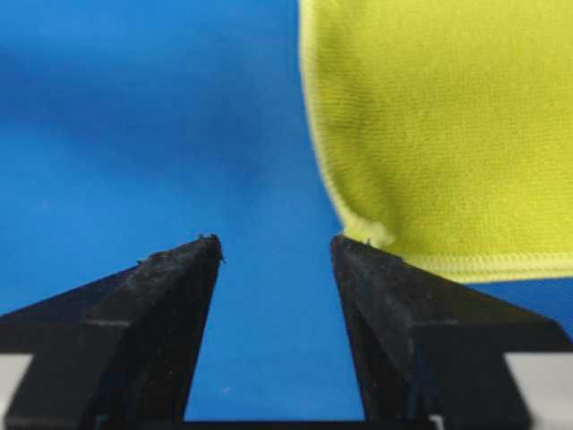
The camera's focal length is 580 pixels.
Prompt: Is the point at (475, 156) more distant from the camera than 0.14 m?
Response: Yes.

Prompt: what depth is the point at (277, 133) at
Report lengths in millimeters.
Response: Approximately 257 mm.

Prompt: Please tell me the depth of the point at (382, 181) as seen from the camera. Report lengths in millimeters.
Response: 235 mm.

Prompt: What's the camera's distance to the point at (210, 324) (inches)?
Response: It's 10.0 in away.

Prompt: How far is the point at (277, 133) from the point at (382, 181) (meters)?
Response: roughly 0.053 m

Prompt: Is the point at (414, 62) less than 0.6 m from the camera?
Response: Yes.

